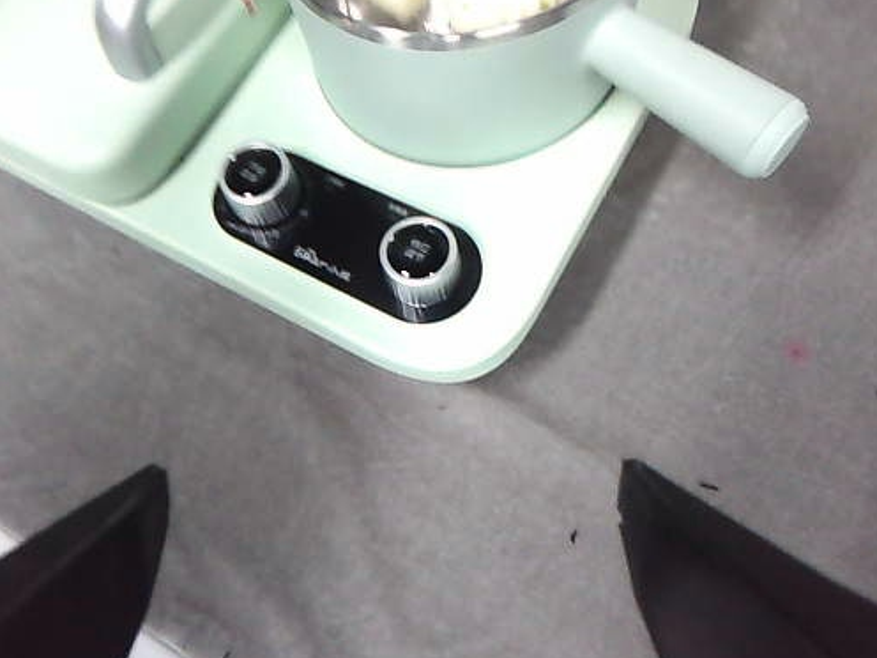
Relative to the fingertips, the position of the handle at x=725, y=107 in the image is higher.
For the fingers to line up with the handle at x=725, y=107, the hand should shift 11.7cm to the right.
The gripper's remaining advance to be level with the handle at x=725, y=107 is 18.4cm.
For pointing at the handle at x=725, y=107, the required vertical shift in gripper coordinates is up.
